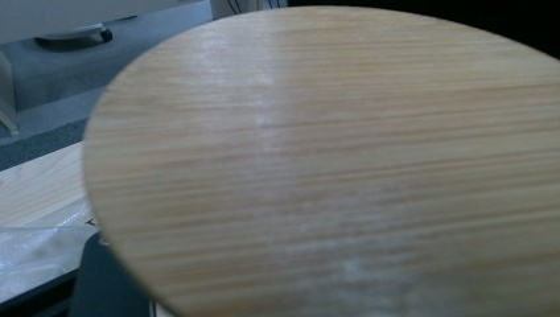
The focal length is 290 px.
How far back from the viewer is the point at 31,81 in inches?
55.33

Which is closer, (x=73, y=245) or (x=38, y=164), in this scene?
(x=73, y=245)

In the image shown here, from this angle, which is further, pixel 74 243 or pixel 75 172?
pixel 75 172

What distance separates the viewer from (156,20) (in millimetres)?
1851

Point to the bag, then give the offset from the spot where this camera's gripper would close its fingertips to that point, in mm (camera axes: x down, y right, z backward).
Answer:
[31,258], offset (40, -129, -23)

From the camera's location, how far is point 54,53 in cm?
157.6

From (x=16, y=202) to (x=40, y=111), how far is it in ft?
4.42

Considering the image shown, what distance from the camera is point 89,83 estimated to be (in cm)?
139.8

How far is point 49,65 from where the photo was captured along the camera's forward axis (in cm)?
149.9

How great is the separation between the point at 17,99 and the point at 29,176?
4.822 feet

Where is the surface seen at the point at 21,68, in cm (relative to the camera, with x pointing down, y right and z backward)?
(-47.1, -134.1, -147.8)

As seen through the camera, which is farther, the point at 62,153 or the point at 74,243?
the point at 62,153

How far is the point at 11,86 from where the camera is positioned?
53.21 inches

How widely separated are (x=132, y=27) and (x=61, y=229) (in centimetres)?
203.2

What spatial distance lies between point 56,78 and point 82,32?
0.33m

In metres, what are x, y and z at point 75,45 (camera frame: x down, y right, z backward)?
(-0.651, -1.175, -1.635)

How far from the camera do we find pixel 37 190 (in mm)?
249

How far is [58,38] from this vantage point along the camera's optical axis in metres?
1.56
